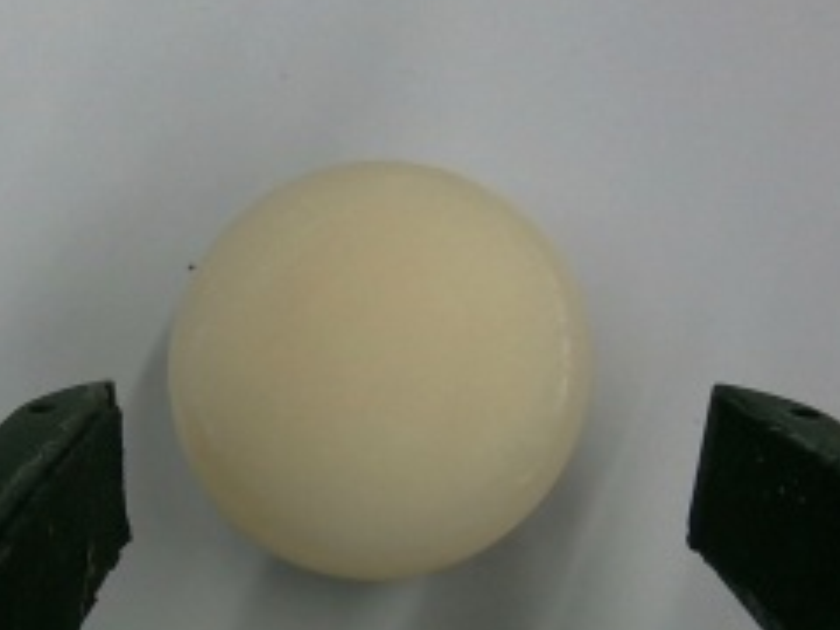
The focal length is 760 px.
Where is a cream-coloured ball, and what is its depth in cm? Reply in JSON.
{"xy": [383, 341], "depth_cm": 11.2}
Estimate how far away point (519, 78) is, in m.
0.159
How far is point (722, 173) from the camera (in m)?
0.152
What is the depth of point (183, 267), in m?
0.155
